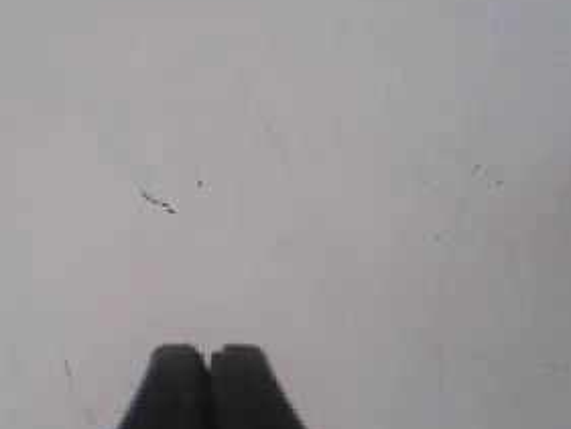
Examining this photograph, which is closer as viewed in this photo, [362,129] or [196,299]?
[196,299]

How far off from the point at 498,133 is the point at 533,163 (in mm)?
18

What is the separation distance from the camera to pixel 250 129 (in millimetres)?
351

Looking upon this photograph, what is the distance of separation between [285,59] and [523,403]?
0.537 ft

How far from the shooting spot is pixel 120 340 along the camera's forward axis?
11.04 inches

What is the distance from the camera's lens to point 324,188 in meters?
0.332

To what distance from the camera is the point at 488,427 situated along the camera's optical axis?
0.891ft

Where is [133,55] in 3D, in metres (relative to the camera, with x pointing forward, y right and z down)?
(0.377, -0.058, -0.061)

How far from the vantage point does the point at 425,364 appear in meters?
0.284

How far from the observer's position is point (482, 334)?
29.4 cm

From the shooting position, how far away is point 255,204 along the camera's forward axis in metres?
0.324

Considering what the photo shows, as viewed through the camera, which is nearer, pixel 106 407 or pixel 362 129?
pixel 106 407

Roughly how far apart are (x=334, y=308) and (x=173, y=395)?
196 millimetres

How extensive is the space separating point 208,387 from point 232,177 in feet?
0.753

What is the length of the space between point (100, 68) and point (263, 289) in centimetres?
12.3

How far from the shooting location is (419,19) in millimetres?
408

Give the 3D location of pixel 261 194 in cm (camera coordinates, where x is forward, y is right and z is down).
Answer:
(32.7, -0.8, -0.7)

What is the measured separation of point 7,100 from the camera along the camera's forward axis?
1.157ft

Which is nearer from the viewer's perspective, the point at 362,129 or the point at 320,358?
the point at 320,358

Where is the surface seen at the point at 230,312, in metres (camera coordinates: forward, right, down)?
(0.291, -0.016, 0.028)

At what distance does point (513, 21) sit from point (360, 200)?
0.128m
